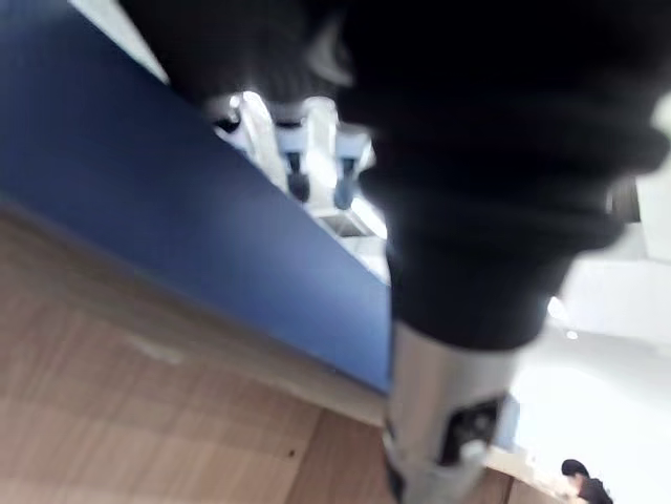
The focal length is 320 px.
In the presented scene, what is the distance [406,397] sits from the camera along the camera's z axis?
7.5 centimetres

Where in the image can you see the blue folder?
(157, 230)

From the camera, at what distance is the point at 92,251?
6.1cm

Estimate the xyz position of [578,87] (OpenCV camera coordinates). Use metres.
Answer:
(0.034, -0.025, 0.045)

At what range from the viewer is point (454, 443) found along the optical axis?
0.074 metres

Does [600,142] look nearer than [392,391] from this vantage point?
Yes

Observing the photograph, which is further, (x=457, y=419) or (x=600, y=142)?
(x=457, y=419)

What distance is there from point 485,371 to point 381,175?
0.145ft

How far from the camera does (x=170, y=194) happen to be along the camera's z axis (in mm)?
69

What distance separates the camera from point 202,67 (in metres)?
0.073

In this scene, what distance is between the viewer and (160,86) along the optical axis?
0.075 meters

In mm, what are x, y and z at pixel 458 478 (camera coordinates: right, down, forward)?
(30, 56, 81)

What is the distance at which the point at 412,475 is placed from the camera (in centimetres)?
8.0

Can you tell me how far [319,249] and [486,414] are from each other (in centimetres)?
6.7

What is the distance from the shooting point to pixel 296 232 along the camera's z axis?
0.102 meters

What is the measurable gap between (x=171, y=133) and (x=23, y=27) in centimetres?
3.1

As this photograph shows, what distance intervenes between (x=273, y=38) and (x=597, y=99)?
5.6 cm
